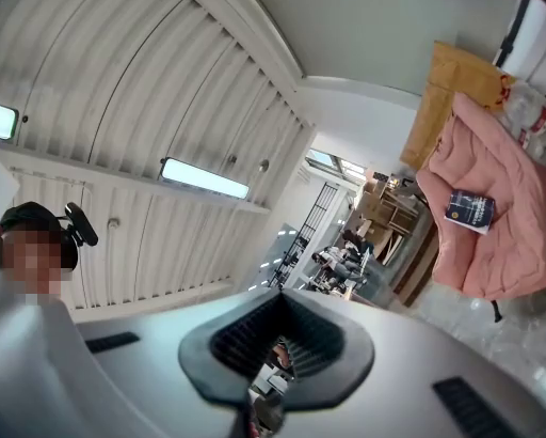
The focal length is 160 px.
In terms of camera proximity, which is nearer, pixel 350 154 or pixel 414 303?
pixel 414 303

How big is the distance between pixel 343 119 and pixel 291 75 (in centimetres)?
88.0

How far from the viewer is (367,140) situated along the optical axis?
1960 mm

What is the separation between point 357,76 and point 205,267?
3.198 m

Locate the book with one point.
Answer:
[469,208]

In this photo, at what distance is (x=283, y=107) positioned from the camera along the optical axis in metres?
1.970

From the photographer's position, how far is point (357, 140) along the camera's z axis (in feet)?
6.979

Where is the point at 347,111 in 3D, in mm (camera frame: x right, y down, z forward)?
(898, -1298, 1607)

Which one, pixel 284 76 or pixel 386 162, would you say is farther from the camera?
pixel 386 162

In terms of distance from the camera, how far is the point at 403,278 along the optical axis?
1.547 m

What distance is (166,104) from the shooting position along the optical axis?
1.030 m

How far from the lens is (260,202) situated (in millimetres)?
2699

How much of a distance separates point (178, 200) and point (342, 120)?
89.62 inches

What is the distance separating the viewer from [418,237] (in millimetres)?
1599

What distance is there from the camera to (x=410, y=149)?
1425 mm

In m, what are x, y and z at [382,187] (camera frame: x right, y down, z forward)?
(1.702, -0.472, 2.177)

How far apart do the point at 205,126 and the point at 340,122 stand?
1766 millimetres

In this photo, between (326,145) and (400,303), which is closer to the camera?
(400,303)
